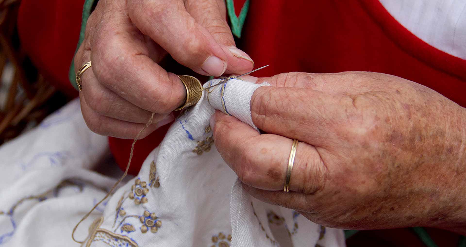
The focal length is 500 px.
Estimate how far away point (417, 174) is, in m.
0.196
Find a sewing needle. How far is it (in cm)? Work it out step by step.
Position in the image: (237, 77)
Edges: (202, 89), (268, 65)
Size in pixels = sqrt((268 - 202)**2 + (89 - 65)**2) = 70 px
Actual size ~ 3.0 cm
Depth = focal length * actual size / size in pixels = 500 * 3.0 / 70 = 21.4 cm
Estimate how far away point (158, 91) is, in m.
0.206
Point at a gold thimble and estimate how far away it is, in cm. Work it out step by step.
Position in the image: (191, 91)
Edges: (189, 105), (192, 76)
Size in pixels = sqrt((192 - 189)**2 + (105 - 76)**2) = 29 px
Actual size ~ 1.3 cm
Depth = focal length * actual size / size in pixels = 500 * 1.3 / 29 = 22.4 cm
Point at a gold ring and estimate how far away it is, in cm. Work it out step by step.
Position in the image: (290, 165)
Edges: (285, 191), (295, 139)
Size in pixels = sqrt((295 - 285)**2 + (191 - 139)**2) = 53 px
Actual size ~ 2.0 cm
Depth = focal length * actual size / size in pixels = 500 * 2.0 / 53 = 18.9 cm
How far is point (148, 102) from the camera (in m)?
0.210
